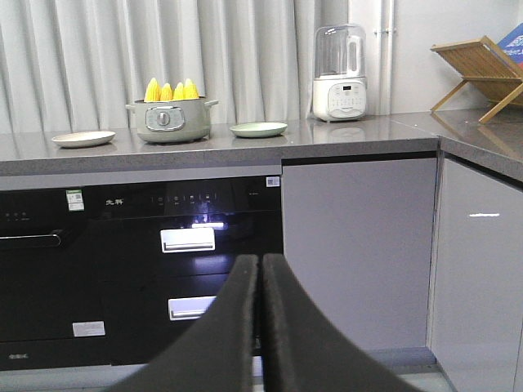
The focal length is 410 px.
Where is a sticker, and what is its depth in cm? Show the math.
Location: (90, 328)
Endpoints: (73, 330), (104, 328)
Size in the image = √((104 - 73)² + (330 - 328)²) = 31 px
Actual size ≈ 9.8 cm
Depth = focal length × actual size / size in the image = 410 × 9.8 / 31 = 129.6 cm
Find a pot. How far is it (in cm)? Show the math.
Location: (167, 122)
Endpoints: (135, 122), (209, 118)
Size in the image = √((209 - 135)² + (122 - 118)²) = 74 px
Actual size ≈ 22.8 cm
Depth = focal length × actual size / size in the image = 410 × 22.8 / 74 = 126.3 cm
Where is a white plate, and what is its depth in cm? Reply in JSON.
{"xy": [93, 138], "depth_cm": 129.7}
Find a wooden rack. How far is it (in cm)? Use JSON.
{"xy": [484, 65], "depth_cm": 141.2}
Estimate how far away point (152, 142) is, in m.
1.284
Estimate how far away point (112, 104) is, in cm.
173.7
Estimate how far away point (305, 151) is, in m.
1.166
